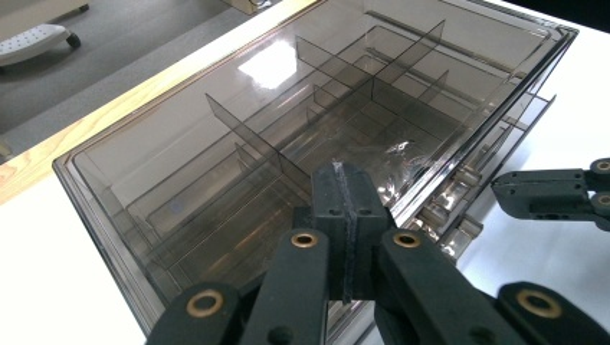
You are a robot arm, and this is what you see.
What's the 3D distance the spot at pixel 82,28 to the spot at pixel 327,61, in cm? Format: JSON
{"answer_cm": 188.2}
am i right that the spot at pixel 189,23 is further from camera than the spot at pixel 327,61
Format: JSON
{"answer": true}
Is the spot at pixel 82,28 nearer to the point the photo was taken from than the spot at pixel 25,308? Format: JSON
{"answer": false}
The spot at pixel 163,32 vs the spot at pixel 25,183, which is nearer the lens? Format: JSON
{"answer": "spot at pixel 25,183"}
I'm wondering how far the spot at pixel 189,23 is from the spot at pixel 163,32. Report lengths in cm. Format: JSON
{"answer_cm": 12.8}
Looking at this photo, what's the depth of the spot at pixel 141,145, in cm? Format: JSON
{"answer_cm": 17.0}
